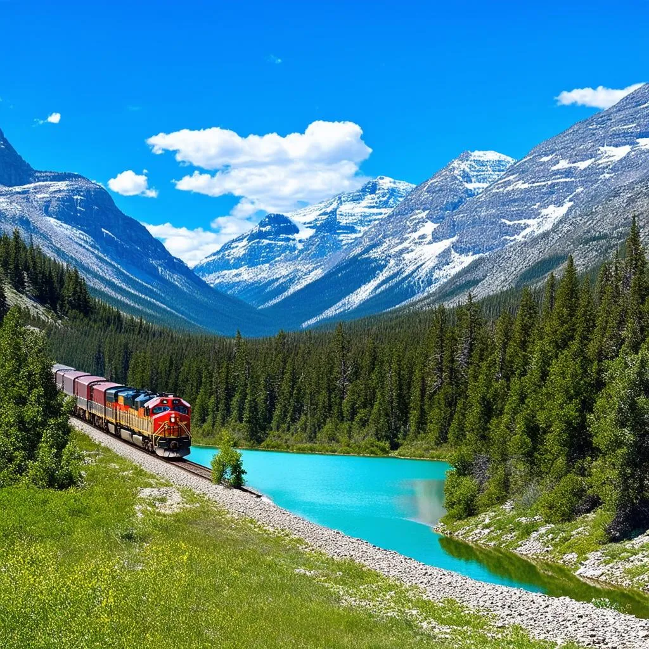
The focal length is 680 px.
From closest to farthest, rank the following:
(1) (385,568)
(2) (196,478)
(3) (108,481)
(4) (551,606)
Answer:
(4) (551,606) → (1) (385,568) → (3) (108,481) → (2) (196,478)

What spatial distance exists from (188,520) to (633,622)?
24.5 metres

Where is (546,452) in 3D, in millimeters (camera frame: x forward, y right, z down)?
(62969, 20480, 11774)

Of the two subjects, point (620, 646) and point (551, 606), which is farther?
point (551, 606)

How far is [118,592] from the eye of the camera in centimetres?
2417

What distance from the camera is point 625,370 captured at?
168ft

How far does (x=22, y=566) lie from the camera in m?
25.8

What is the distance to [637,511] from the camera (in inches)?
1890

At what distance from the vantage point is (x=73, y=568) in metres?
26.8

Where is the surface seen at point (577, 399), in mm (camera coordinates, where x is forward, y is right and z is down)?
(61250, 22649, 6735)

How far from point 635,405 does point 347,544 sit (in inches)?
918

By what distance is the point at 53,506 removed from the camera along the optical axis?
118 feet

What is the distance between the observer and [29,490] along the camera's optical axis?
127 feet

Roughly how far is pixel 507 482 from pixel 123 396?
138 ft

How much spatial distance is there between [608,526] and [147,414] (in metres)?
43.8

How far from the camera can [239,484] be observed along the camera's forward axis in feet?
194

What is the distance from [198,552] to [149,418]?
126 ft

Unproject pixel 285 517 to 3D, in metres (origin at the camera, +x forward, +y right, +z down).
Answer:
(47.66, -2.72, 13.47)

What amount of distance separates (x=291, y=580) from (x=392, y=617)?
5424 mm

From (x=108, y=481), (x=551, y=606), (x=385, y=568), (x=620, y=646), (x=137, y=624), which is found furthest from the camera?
(x=108, y=481)

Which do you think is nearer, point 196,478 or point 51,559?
point 51,559

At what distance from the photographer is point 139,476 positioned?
175 feet

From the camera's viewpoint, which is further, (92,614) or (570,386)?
(570,386)
